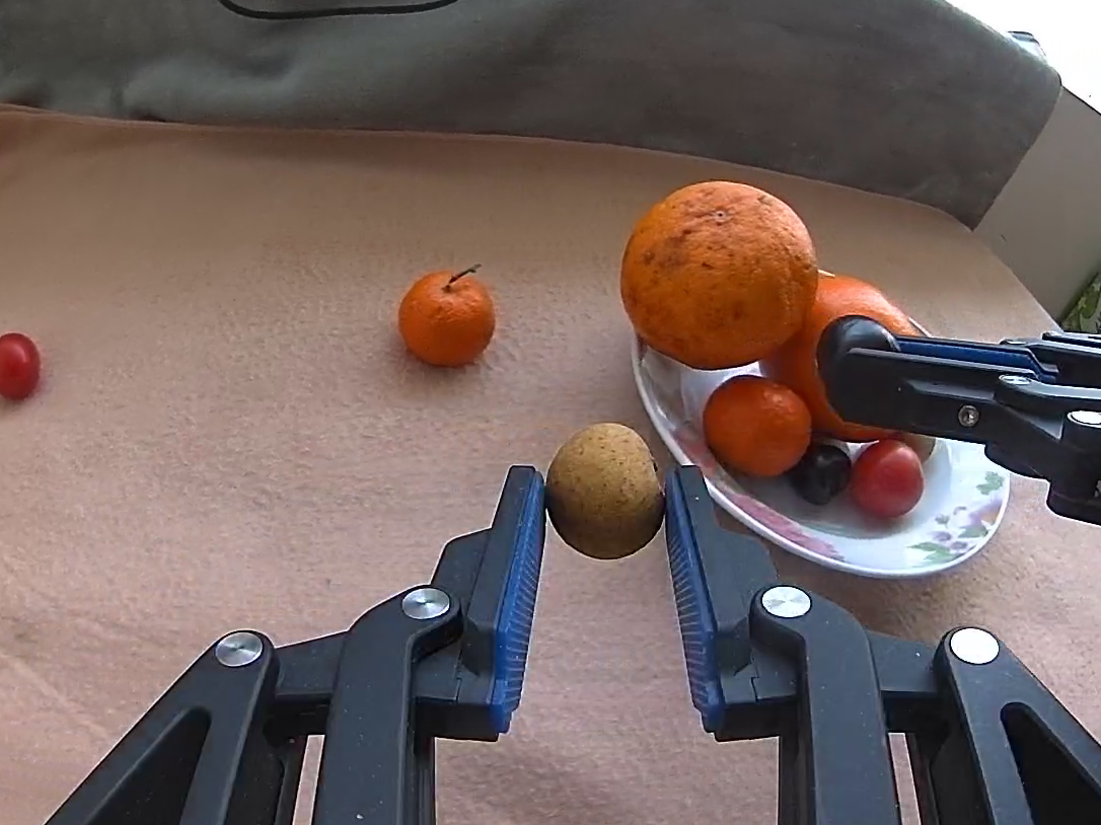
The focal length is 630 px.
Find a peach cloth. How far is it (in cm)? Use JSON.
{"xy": [231, 448], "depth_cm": 18.1}
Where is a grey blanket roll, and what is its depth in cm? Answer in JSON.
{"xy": [648, 9], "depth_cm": 31.5}
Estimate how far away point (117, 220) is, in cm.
23.3
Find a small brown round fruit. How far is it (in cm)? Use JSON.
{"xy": [603, 490], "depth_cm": 11.6}
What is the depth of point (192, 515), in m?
0.159
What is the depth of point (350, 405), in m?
0.210
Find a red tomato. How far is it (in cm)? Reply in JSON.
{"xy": [884, 484], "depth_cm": 21.6}
